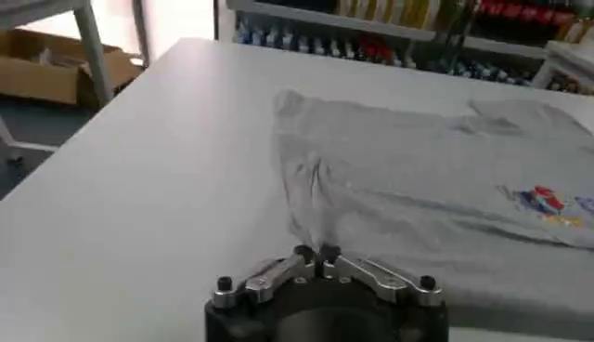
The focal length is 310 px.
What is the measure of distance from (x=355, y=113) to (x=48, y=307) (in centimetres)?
40.1

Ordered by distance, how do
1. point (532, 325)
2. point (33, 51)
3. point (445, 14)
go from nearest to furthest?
point (532, 325) → point (445, 14) → point (33, 51)

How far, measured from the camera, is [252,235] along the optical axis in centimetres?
25.9

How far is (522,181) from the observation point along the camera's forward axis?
37.6cm

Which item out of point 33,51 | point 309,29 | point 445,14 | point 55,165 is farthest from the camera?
point 33,51

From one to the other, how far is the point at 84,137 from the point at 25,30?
230.6cm

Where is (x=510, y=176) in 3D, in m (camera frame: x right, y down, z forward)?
(0.266, 0.002, 0.381)

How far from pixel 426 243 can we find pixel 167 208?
229 millimetres

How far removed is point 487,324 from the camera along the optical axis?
222 mm

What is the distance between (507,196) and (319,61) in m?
0.416

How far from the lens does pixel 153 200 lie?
0.898 feet

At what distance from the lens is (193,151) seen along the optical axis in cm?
33.5

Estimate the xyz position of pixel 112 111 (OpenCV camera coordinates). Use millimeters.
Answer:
(-229, -79, 377)

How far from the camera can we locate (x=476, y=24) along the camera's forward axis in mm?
1314

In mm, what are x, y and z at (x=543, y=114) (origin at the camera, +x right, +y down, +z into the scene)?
(455, -111, 562)

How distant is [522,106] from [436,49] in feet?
2.796

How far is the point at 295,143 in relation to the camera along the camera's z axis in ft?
1.234

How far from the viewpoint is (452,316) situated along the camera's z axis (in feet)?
0.733

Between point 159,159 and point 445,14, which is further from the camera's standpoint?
point 445,14

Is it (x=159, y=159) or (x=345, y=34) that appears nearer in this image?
(x=159, y=159)

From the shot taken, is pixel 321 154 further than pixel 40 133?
No

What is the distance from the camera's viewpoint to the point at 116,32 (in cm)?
196.2

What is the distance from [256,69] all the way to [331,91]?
0.464ft
